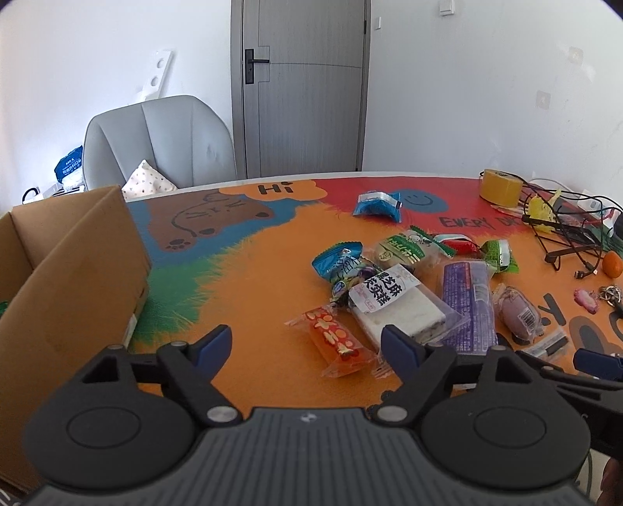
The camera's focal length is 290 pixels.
How far apart are the orange-red packet at (335, 341) and the grey chair at (160, 143) in real space, point to point?

83.5 centimeters.

How far apart are the long purple bar at (467, 304) and the white cake pack at (393, 308) in real space, point to point?

6.0 centimeters.

How far apart are pixel (178, 153) and pixel (138, 293) in real space, point to point?

74.0 centimeters.

How far apart are the open cardboard box at (70, 280) and pixel (459, 95) in real space, point to point?

125.9 centimeters.

How far apart are pixel (260, 65) and pixel (367, 120) in real space, point to point?

78.4 centimeters.

How far apart are pixel (366, 127) and pixel (520, 159) in real space, point to point?

124.4 centimeters.

